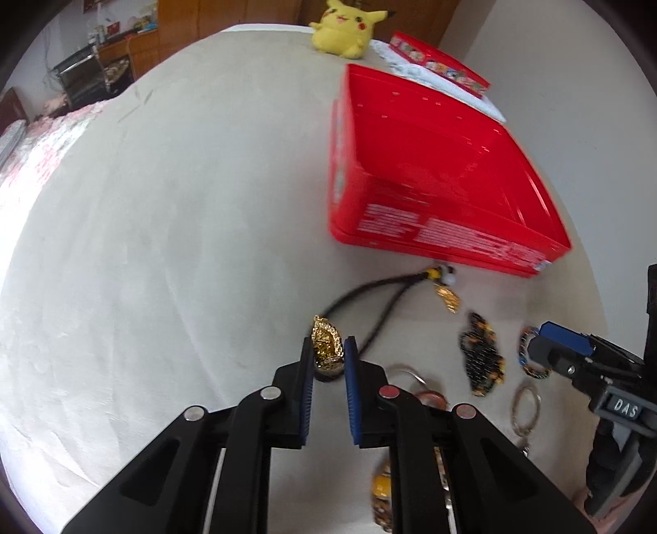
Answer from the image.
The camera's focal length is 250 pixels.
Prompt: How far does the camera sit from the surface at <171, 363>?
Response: about 12.6 centimeters

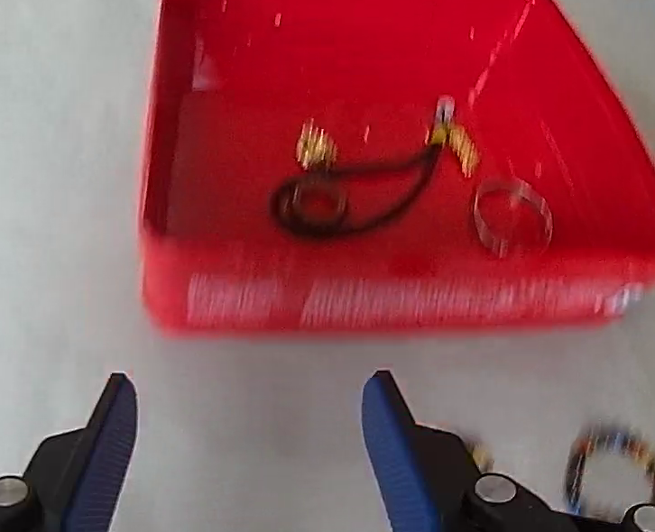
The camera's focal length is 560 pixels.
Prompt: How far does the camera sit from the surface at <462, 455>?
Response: about 9.1 centimeters

